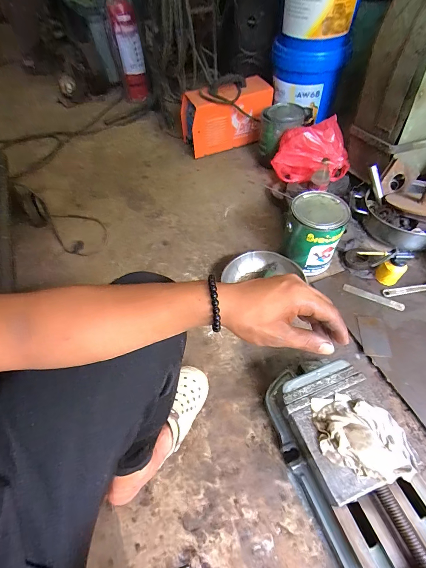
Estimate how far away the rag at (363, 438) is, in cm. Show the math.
Endpoints: (312, 419), (416, 461)
Physical span ≈ 21.1 cm
Span in pixels = √((416 - 312)² + (461 - 419)²) = 112 px
Focal length ≈ 290 px
Depth = focal length × physical span / span in pixels = 290 × 21.1 / 112 = 54.6 cm
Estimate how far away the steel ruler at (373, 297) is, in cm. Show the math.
Endpoints: (342, 286), (404, 308)
Physical span ≈ 19.0 cm
Span in pixels = √((404 - 342)² + (308 - 286)²) = 66 px
Depth = focal length × physical span / span in pixels = 290 × 19.0 / 66 = 83.5 cm
